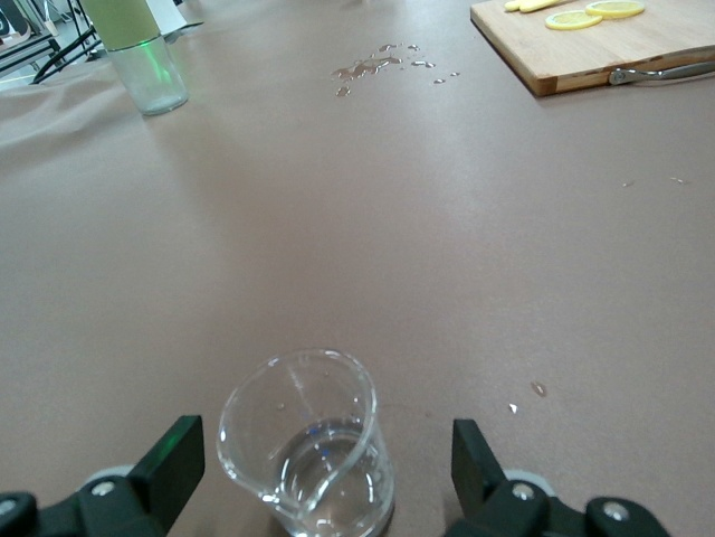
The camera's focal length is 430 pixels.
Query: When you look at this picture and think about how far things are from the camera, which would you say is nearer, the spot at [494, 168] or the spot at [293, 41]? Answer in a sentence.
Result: The nearer one is the spot at [494, 168].
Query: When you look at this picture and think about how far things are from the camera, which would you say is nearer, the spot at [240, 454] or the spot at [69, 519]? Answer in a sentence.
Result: The nearer one is the spot at [69, 519].
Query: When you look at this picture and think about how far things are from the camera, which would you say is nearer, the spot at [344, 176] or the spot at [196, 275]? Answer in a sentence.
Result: The nearer one is the spot at [196, 275].
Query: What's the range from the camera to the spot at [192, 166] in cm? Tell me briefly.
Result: 42.4 cm from the camera.
